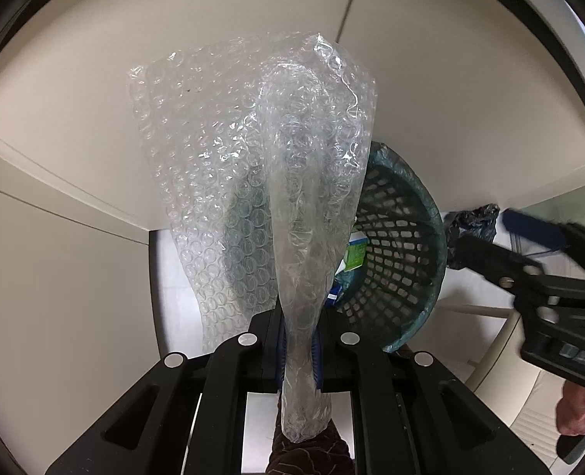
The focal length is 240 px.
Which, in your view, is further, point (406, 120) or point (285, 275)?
point (406, 120)

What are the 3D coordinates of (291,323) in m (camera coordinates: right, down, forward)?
(-0.001, 0.037, 0.099)

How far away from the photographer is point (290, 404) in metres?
0.108

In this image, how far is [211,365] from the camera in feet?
0.209

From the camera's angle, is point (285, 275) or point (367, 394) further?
point (285, 275)

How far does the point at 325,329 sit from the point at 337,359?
0.015 metres

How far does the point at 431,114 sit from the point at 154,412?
245mm

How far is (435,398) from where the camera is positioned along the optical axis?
0.048m

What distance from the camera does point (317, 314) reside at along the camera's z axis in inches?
3.97

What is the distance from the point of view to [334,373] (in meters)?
0.069

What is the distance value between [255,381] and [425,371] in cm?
5.6

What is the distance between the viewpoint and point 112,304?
389 millimetres

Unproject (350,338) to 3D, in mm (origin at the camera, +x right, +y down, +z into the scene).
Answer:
(21, 37, 79)

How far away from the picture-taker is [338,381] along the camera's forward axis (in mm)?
67

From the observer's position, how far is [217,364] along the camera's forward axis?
0.064 metres

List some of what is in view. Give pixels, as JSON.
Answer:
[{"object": "bin", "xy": [407, 247]}, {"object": "cabinet", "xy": [67, 100]}]

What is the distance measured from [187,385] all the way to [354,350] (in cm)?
5.7
